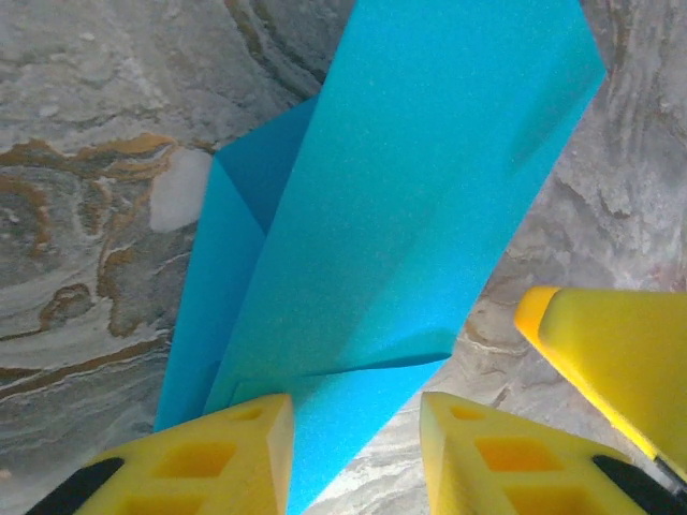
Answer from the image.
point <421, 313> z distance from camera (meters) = 0.11
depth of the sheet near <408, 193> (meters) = 0.09
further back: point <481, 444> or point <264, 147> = point <264, 147>
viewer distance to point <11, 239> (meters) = 0.08
